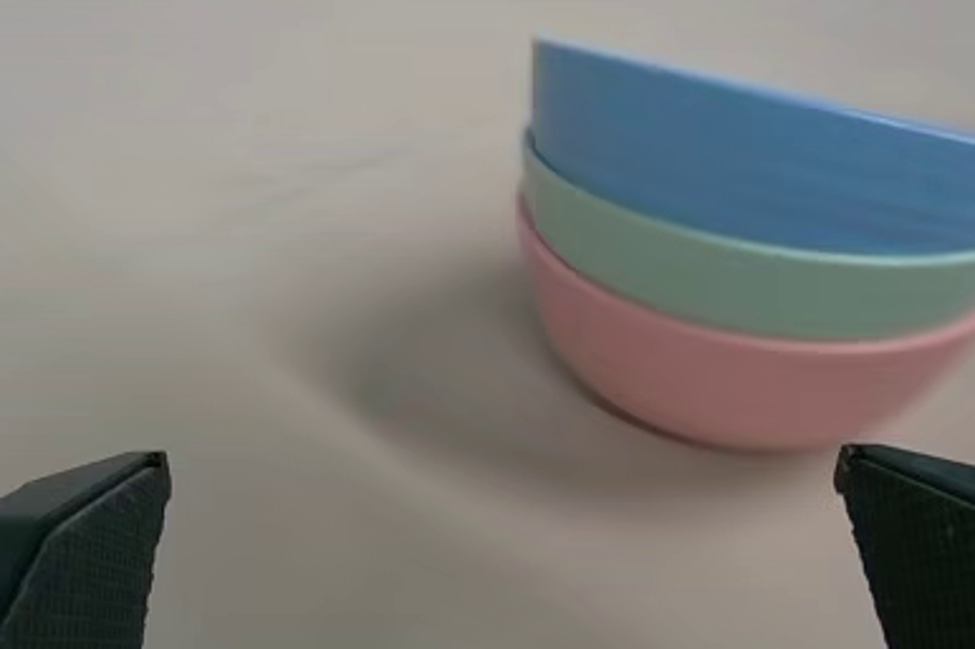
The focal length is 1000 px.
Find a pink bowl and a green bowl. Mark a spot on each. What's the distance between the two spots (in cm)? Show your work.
Pink bowl: at (708, 385), depth ≈ 24.9 cm
Green bowl: at (693, 276), depth ≈ 23.4 cm
Offset across the image ≈ 2.7 cm
Depth offset = 24.9 − 23.4 = 1.5 cm
Straight-line distance = √(offset across the image² + depth offset²) = √(2.7² + 1.5²) = 3.1 cm
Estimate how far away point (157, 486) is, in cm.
10.0
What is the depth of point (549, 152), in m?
0.255
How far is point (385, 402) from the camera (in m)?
0.299
